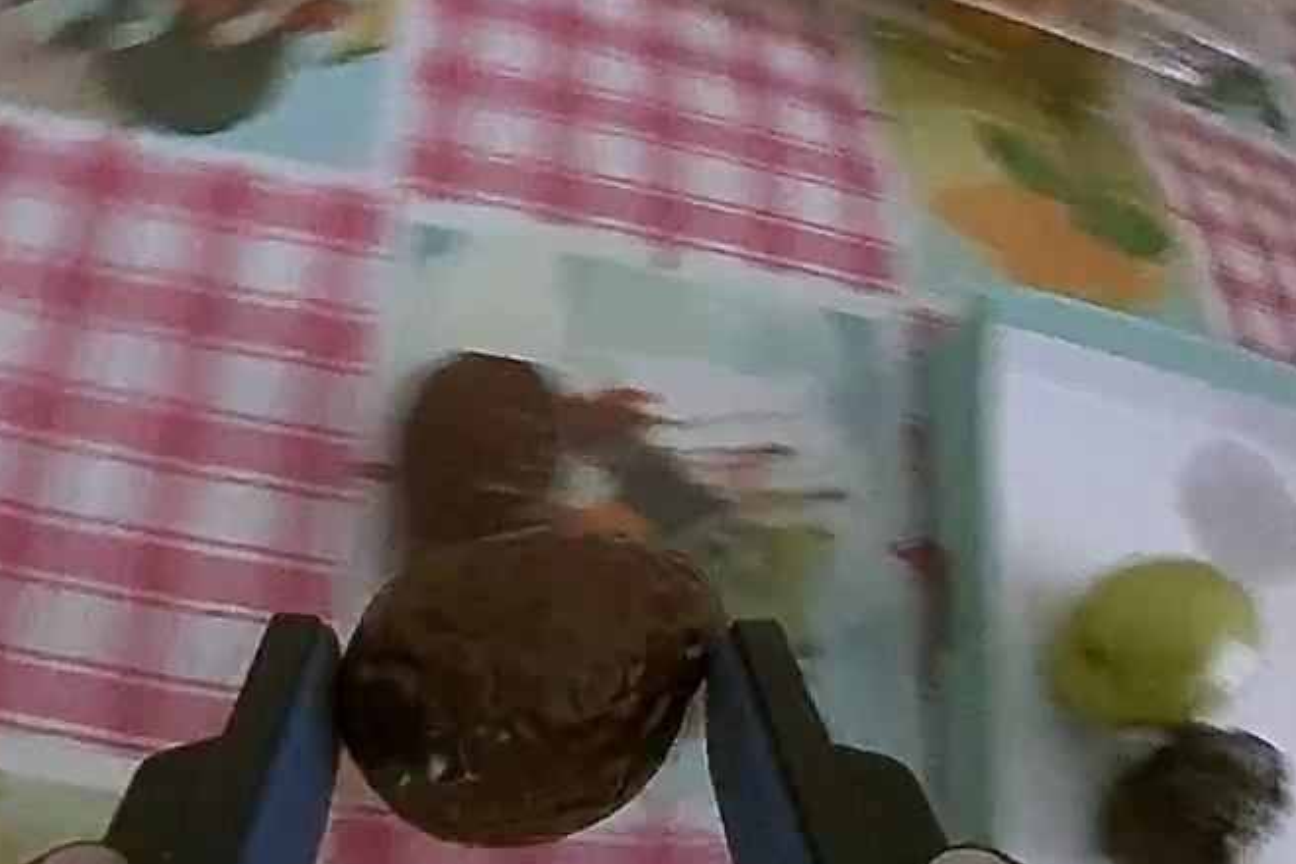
In the image, which direction should the wrinkled dark fruit seen at (x=515, y=680) be nudged to increase its distance from the green fruit seen at (x=1149, y=652), left or right?
1. right
2. left
-> 2
If you faced the camera, which of your ears, left or right, would be nearer to the green fruit seen at (x=1149, y=652)?
1. right
2. left
-> 2
If you set aside whichever of the wrinkled dark fruit seen at (x=515, y=680) and the green fruit seen at (x=1149, y=652) is farther from the camera, is the wrinkled dark fruit seen at (x=515, y=680) what remains?
1. no
2. yes
-> 2
